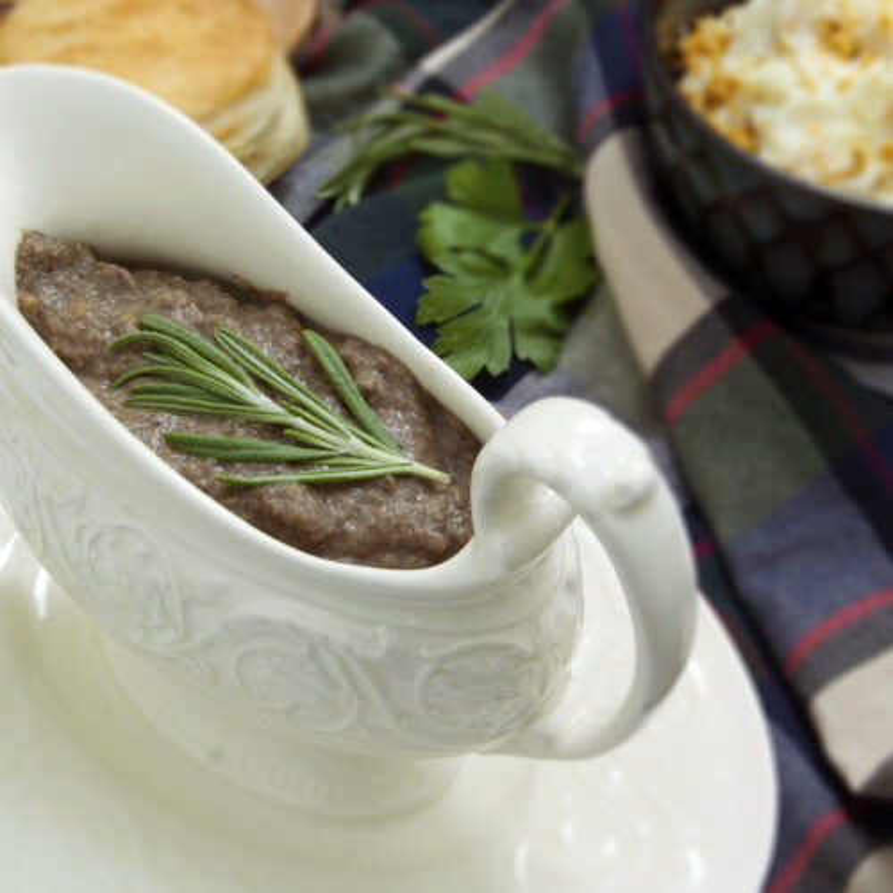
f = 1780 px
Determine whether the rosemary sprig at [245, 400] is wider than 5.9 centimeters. no
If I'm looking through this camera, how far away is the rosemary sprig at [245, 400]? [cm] ~37.8 centimeters
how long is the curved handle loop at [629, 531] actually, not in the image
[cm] ~6.5 centimeters
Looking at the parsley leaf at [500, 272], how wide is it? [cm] ~5.4 centimeters
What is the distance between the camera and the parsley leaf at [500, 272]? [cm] ~45.0 centimeters
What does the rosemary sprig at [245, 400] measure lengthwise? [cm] ~7.7 centimeters
